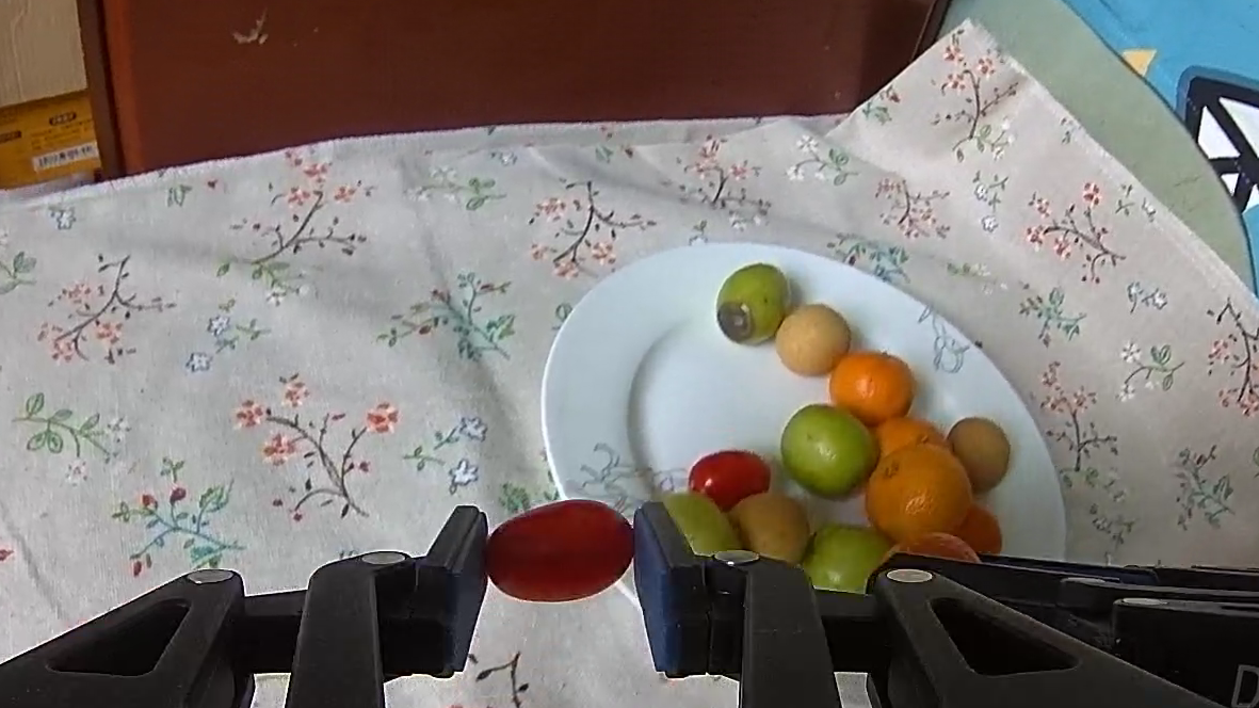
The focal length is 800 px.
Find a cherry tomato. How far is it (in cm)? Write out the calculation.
Position in the image: (559, 550)
Endpoints: (559, 501), (559, 602)
Apparent size = 602 − 501 = 101 px
Real size ≈ 1.9 cm
Distance from the camera = focal length × real size / apparent size = 800 × 1.9 / 101 = 15.0 cm
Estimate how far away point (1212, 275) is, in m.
0.286
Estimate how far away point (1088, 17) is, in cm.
33.4
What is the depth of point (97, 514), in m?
0.211
